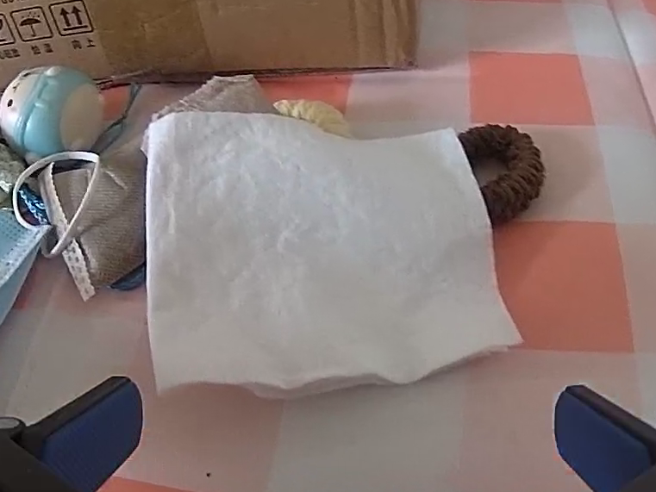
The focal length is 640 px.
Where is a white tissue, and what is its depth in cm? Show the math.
Location: (313, 251)
Edge pixels: (145, 233), (493, 243)
Apparent size = sqrt((493 - 145)**2 + (243 - 233)**2) = 348 px
Real size ~ 11.6 cm
Depth = focal length * real size / apparent size = 640 * 11.6 / 348 = 21.3 cm
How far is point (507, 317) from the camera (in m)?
0.203
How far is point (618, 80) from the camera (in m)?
0.291
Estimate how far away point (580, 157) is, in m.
0.257
